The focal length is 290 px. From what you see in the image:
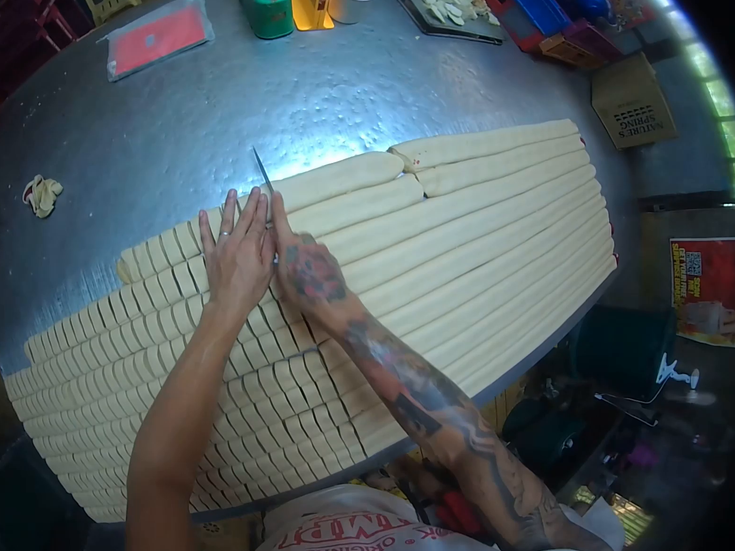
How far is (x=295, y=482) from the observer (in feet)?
1.444

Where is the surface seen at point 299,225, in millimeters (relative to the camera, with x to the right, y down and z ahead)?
(-103, -78, 434)

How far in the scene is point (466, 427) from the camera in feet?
0.923

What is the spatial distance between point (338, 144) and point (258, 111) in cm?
15.6

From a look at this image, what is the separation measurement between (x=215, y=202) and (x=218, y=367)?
0.261 m

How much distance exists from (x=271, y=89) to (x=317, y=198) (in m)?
0.233

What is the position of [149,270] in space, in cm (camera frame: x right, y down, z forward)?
(-32.7, -1.0, 34.9)

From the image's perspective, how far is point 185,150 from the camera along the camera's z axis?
0.385 meters

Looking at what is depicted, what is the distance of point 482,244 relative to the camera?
54.2 cm

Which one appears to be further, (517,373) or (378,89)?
(517,373)

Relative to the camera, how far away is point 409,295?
0.499m

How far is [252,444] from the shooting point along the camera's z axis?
1.355 feet

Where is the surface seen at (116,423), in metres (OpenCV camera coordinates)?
(-0.439, 0.270, 0.319)

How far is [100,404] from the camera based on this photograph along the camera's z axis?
0.308 metres

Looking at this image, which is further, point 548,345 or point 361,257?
point 548,345

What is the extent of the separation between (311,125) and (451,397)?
1.540 ft

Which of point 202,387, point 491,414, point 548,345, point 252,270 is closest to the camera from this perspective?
point 202,387

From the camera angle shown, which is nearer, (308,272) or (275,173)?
(308,272)

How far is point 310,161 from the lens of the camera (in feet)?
1.493

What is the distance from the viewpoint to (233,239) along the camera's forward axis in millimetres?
367

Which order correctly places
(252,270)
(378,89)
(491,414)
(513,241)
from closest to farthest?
(252,270) → (378,89) → (513,241) → (491,414)

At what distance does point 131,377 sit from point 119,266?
0.186 metres

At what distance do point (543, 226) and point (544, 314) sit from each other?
0.210 m
